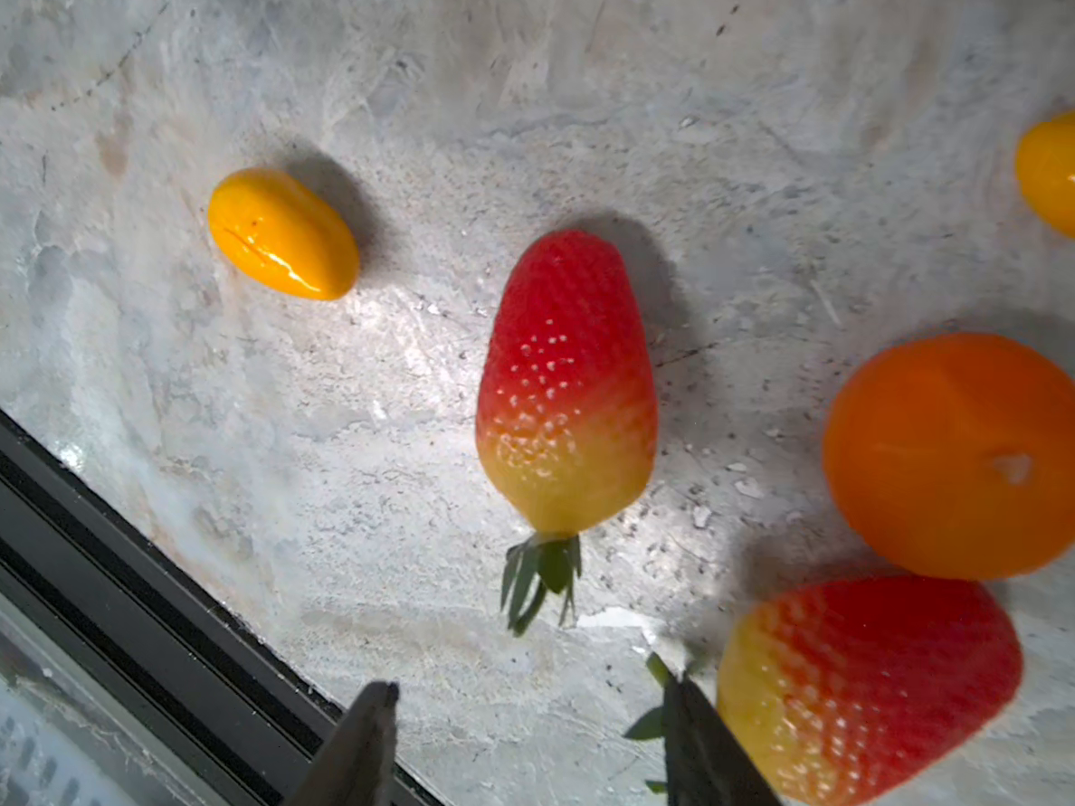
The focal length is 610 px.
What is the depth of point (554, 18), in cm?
13.6
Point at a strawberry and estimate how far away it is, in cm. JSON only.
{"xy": [565, 395], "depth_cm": 12.4}
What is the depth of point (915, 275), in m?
0.127
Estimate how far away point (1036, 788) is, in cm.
14.0
